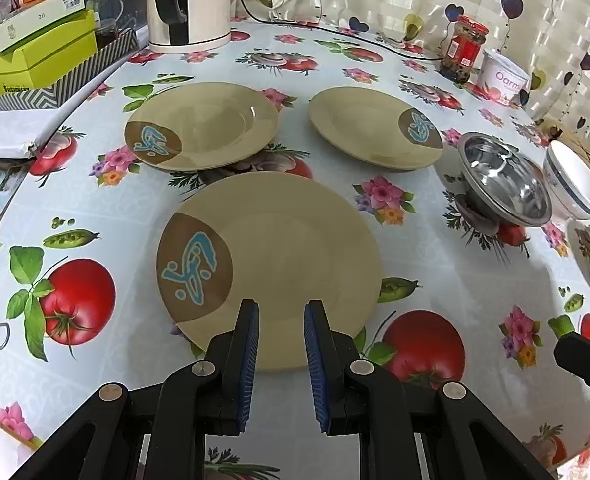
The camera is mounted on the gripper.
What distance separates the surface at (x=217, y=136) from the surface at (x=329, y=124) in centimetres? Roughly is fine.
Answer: 11 centimetres
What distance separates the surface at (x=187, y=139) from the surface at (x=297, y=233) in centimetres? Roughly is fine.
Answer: 14 centimetres
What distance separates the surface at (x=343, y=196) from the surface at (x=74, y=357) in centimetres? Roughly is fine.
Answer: 24 centimetres
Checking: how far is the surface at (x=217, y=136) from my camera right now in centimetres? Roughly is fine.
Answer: 27 centimetres
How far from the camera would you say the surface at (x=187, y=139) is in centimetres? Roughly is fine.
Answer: 26 centimetres
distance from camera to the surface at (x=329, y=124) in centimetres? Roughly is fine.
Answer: 29 centimetres
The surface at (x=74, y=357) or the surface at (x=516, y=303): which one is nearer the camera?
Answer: the surface at (x=74, y=357)
